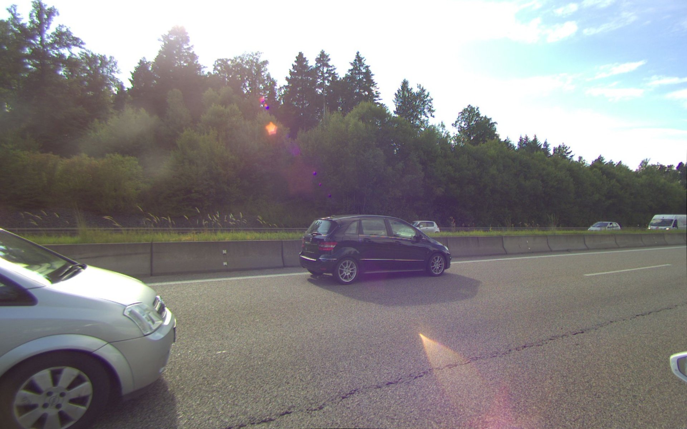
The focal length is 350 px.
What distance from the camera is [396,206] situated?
4049cm

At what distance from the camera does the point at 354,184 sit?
1415 inches

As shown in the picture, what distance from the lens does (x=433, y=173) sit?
135 feet

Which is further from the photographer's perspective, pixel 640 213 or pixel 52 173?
pixel 640 213

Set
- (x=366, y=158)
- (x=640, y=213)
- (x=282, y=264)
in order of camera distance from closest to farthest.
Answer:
1. (x=282, y=264)
2. (x=366, y=158)
3. (x=640, y=213)

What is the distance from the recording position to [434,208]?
45.8 metres

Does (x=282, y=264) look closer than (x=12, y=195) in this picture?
Yes

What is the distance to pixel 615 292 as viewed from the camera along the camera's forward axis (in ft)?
23.7

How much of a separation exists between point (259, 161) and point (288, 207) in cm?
619

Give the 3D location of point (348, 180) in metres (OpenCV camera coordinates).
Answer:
(0.21, -3.65, 36.13)

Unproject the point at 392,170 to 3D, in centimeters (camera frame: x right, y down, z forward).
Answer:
(504, -487, 3813)

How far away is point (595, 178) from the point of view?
63.9 metres

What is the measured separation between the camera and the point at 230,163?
3368 cm

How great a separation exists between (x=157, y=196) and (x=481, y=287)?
29.1 meters

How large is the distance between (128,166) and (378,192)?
80.6 feet

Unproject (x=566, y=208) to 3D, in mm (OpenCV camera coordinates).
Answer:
(36249, -1428, 57925)

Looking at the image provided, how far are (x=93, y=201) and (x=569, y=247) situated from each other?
33.5m

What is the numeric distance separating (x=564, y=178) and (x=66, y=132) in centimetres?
7709

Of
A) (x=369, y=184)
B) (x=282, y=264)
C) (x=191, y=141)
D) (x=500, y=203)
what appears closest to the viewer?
(x=282, y=264)

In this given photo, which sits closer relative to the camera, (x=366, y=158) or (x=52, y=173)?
(x=52, y=173)

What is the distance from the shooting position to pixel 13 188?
2605 cm

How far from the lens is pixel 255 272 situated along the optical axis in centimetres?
901

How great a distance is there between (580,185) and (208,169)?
196 ft
